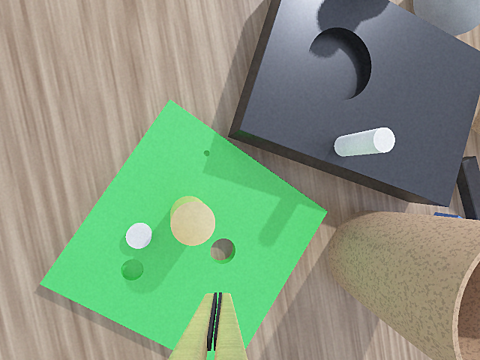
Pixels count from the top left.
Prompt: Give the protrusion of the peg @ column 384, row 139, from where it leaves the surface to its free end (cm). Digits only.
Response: 4.2

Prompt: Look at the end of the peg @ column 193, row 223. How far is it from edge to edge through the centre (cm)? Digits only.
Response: 2.7

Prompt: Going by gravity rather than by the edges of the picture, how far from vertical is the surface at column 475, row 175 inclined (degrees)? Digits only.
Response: 90

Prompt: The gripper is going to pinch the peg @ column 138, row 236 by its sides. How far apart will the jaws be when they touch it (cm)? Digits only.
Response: 1.7

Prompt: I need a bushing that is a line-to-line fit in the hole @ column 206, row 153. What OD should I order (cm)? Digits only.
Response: 0.5

